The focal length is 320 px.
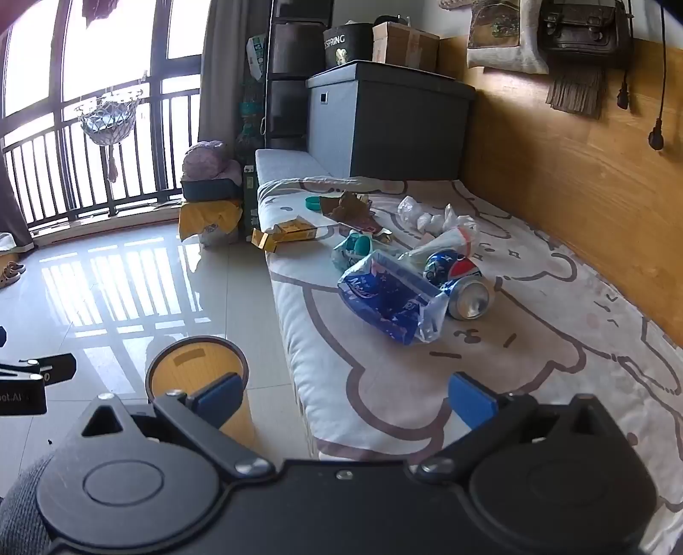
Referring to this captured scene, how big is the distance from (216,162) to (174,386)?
123.1cm

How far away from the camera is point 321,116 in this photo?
1.05 metres

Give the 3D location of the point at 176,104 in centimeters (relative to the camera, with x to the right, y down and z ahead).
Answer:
(-115.4, -128.7, 161.3)

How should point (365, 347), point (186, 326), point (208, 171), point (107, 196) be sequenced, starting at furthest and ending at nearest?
point (107, 196), point (208, 171), point (186, 326), point (365, 347)

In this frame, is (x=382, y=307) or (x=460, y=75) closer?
(x=382, y=307)

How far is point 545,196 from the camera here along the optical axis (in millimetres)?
628

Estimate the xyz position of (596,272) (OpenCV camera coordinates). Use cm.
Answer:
(52.1, -5.0, 51.8)

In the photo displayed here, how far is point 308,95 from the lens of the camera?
1.23 meters

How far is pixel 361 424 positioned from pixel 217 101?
2.05 meters

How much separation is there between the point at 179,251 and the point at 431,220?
61.15 inches

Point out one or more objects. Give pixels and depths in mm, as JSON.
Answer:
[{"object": "wooden wall panel", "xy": [576, 179], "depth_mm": 533}, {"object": "teal wrapper", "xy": [354, 250], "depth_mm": 424}, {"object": "bench cushion", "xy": [384, 384], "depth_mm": 297}, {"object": "crushed Pepsi can", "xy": [462, 286], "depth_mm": 372}, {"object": "blue plastic wrapper", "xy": [391, 296], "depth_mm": 368}, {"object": "yellow carton", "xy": [283, 235], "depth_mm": 509}]

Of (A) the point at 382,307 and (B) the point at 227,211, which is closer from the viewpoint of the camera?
(A) the point at 382,307

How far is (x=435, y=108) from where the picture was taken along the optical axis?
0.77 m

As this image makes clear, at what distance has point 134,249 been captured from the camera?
5.380 feet

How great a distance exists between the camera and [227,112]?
5.345 ft

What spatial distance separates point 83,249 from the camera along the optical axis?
1613 millimetres

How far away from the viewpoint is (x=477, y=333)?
0.37 m

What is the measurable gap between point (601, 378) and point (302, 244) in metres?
0.50
